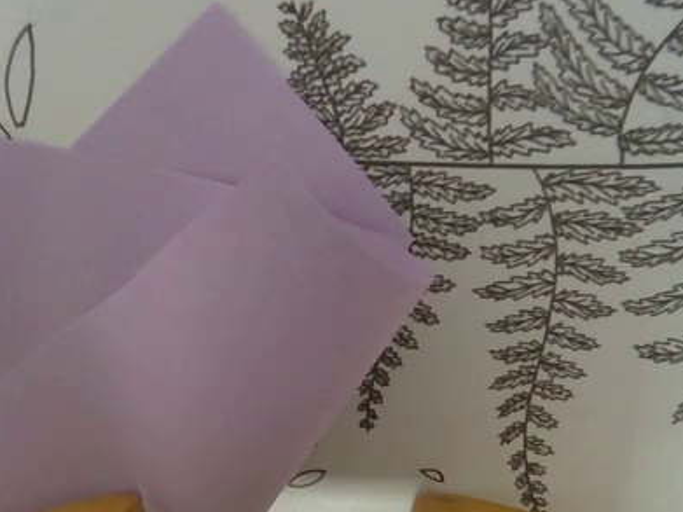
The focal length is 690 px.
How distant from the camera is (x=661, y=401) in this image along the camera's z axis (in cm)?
8.5

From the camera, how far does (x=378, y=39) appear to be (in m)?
0.068

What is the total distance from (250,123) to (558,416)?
5.1 centimetres

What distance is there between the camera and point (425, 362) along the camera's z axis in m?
0.082

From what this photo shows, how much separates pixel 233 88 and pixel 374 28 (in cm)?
1.5

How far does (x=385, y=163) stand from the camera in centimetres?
7.2

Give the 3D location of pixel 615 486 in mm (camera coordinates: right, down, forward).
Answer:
(35, 29, 90)

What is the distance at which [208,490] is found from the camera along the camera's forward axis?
3.24 inches

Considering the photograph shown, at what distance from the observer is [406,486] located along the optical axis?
0.290ft

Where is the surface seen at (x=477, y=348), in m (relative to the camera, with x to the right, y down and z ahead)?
(0.016, 0.011, 0.081)

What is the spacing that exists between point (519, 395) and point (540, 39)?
0.133ft

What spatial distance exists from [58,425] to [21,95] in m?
0.037

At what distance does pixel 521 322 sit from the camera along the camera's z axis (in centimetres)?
8.0

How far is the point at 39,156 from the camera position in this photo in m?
0.069

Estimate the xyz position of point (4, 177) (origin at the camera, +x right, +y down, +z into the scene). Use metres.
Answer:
(-0.035, -0.008, 0.069)

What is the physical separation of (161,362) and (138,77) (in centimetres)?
3.1

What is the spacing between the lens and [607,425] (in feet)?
0.282

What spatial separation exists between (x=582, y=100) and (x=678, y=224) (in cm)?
1.8
